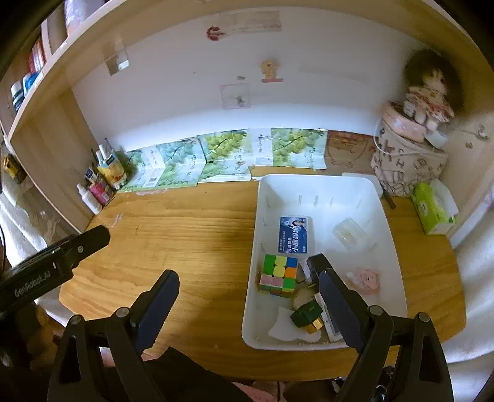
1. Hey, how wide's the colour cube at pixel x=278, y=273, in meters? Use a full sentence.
From the image, the width of the colour cube at pixel x=278, y=273 is estimated at 0.053 m.
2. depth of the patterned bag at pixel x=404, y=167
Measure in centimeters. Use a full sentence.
The distance from the camera to the patterned bag at pixel x=404, y=167 is 33.8 cm.
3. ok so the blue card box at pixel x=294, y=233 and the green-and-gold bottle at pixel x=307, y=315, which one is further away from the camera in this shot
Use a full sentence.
Ranking the blue card box at pixel x=294, y=233 and the green-and-gold bottle at pixel x=307, y=315 by depth, the farther comes out as the blue card box.
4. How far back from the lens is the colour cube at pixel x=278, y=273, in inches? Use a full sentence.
Looking through the camera, the colour cube at pixel x=278, y=273 is about 11.4 in away.
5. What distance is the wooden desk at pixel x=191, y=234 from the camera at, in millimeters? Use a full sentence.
Seen from the camera, the wooden desk at pixel x=191, y=234 lies at a depth of 422 mm.
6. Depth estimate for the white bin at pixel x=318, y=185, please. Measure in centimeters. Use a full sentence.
The distance from the camera to the white bin at pixel x=318, y=185 is 37.9 cm.
